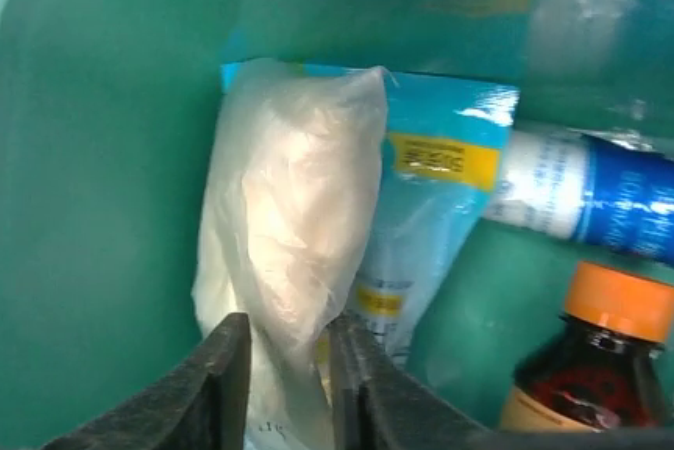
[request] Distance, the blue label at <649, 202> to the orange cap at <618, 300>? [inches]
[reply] It comes to 1.1 inches.
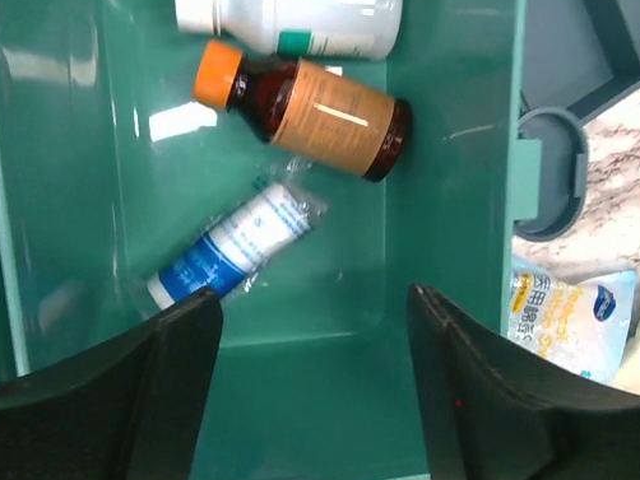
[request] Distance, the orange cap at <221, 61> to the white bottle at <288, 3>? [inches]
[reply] It comes to 1.5 inches.
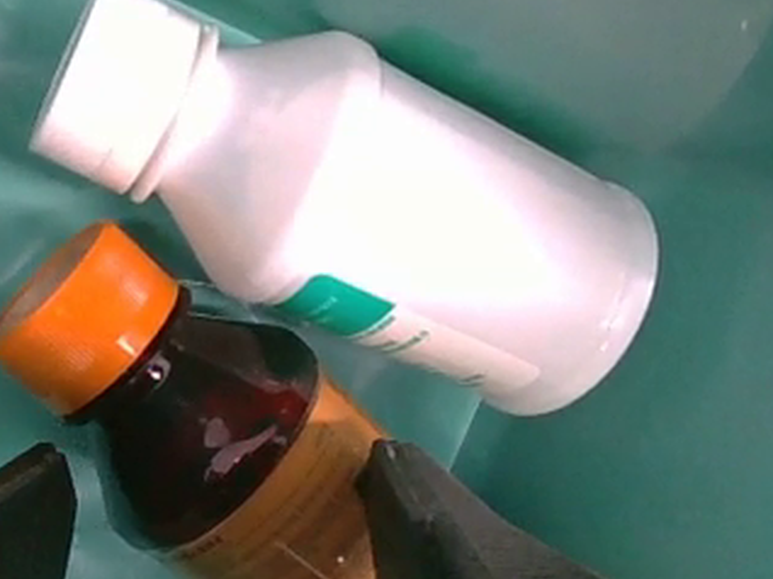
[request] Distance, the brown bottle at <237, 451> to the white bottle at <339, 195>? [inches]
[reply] It comes to 1.6 inches.
